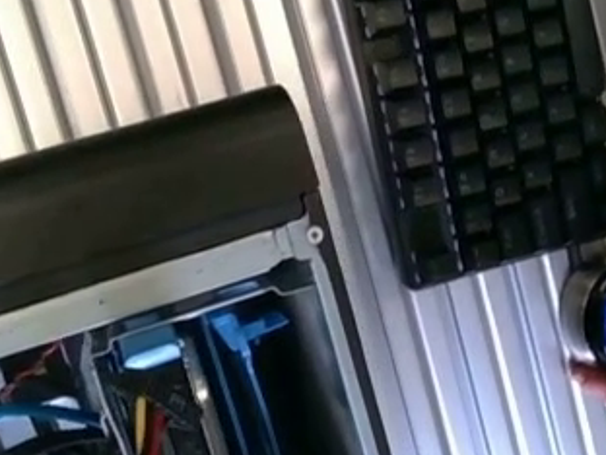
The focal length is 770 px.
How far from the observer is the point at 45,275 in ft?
0.653

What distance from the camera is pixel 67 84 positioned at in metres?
0.358

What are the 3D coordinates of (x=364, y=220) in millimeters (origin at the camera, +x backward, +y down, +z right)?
(-401, -4, 32)

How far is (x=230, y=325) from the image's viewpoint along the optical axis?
244 mm

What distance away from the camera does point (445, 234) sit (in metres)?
0.386

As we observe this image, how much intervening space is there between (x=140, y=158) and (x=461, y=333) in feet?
0.870

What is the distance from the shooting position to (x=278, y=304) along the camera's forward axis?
27.2cm

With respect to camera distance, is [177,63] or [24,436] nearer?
[24,436]

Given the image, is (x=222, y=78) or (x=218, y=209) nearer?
(x=218, y=209)

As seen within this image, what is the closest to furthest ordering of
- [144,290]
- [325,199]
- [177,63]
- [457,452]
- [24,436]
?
[144,290] < [24,436] < [177,63] < [325,199] < [457,452]

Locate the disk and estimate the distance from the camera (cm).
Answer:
(581, 312), 42.2 cm

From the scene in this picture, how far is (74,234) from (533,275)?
0.297 m

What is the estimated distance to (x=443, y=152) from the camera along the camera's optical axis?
377 millimetres

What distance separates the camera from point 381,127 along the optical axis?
37.7 centimetres

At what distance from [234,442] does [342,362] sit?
0.218 feet

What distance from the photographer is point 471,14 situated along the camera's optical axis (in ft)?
1.219

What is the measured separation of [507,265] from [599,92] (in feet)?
0.339

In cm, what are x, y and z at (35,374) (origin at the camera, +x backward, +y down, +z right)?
(-26.6, 5.2, -9.4)
